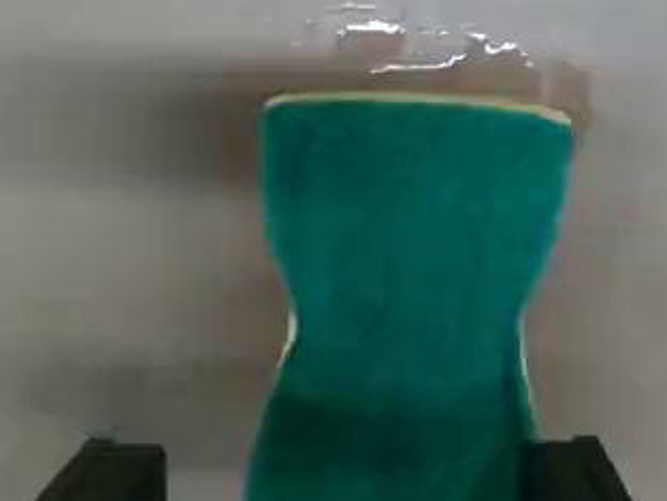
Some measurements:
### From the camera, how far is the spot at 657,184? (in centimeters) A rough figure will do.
20 cm

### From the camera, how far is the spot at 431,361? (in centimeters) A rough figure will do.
19 cm

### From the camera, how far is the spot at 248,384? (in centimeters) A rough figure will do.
23 cm

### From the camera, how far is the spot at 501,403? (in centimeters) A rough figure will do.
19 cm

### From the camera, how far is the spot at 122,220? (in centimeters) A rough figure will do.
21 cm

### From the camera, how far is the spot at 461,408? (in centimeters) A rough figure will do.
19 cm

